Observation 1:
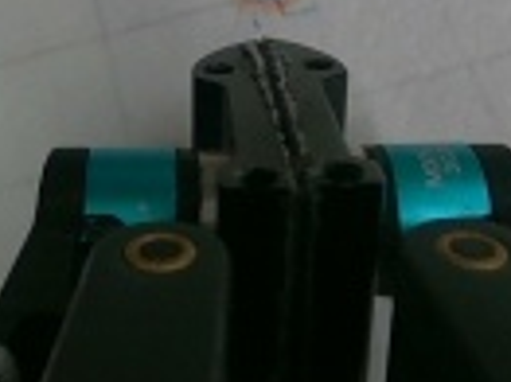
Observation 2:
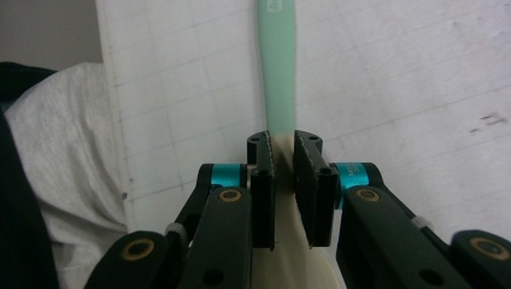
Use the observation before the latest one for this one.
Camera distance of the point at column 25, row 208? 114 mm
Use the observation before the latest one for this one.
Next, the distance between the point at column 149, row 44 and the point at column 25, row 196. 28 mm
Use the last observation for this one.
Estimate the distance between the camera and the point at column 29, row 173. 190 mm
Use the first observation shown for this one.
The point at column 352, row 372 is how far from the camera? 82 mm
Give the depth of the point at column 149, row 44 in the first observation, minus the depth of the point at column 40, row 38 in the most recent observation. -752 mm
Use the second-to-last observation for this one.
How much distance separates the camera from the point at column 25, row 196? 115 mm
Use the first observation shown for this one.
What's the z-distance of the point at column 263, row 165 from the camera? 75 mm
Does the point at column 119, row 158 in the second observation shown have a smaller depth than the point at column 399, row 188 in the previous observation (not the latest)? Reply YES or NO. NO
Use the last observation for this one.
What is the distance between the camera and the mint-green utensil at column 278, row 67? 126 mm
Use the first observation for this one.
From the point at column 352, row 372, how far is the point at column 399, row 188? 18 mm
